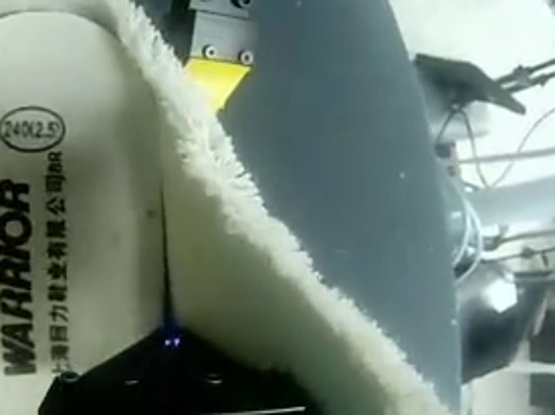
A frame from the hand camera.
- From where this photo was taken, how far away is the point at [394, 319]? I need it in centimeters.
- The camera sees the point at [394, 319] at a depth of 19.6 centimeters.
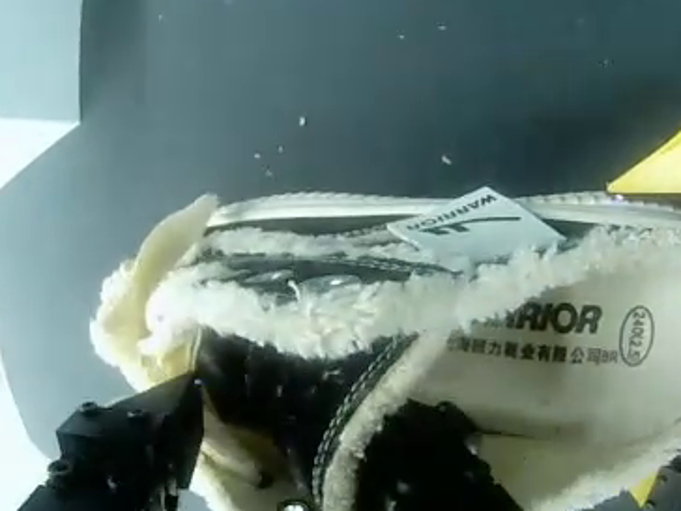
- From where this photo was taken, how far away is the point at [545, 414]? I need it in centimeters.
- The camera sees the point at [545, 414] at a depth of 11.1 centimeters.
